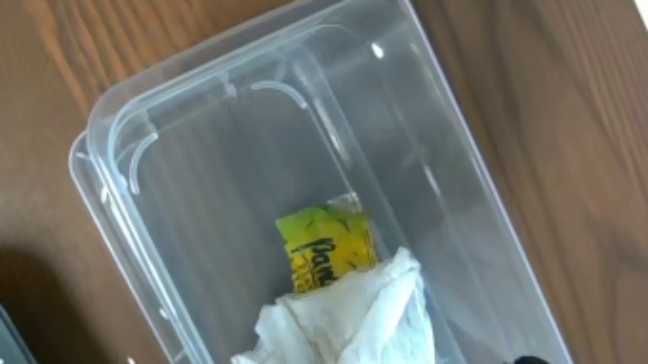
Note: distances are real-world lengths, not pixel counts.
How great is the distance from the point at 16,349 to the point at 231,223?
0.122 meters

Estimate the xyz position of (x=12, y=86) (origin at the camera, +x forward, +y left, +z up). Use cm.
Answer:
(27.9, 15.0, 4.6)

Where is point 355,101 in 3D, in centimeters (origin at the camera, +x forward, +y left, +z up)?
(35.2, -1.6, 4.5)

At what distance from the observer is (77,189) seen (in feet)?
0.951

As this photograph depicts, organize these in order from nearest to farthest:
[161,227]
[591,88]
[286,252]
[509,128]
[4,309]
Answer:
[4,309] < [161,227] < [286,252] < [509,128] < [591,88]

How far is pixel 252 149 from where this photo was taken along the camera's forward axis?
1.075ft

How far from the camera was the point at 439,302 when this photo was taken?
372 millimetres

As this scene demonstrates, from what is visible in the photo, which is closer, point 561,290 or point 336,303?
point 336,303

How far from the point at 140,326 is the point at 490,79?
0.253 m

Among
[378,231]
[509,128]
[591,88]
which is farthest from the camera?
[591,88]

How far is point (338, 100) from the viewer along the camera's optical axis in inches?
13.71

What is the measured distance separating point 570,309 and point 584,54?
163 millimetres

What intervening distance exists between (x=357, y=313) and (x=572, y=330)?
0.179 meters

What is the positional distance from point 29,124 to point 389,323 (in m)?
0.201

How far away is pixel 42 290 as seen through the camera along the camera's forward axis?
283 millimetres

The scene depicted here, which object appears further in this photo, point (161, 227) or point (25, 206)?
point (161, 227)

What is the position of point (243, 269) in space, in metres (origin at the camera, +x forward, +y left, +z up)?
(0.324, 0.043, -0.046)

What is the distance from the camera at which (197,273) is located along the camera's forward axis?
12.38 inches

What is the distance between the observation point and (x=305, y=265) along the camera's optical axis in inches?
12.43

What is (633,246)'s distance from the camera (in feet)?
1.438

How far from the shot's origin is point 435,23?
0.380 metres

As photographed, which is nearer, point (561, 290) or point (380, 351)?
point (380, 351)

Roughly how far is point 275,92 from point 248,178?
4.9cm
